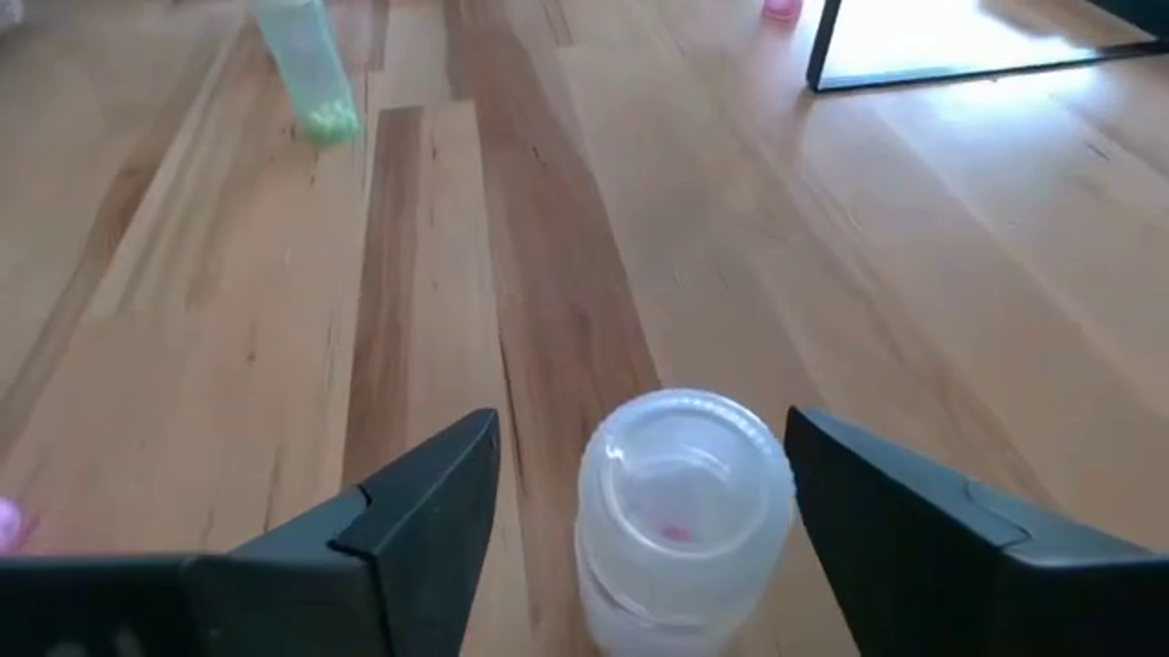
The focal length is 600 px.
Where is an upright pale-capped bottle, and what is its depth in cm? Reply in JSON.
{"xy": [685, 493], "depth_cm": 9.1}
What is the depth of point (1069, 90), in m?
0.275
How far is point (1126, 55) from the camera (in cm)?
29.7
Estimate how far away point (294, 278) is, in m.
0.198
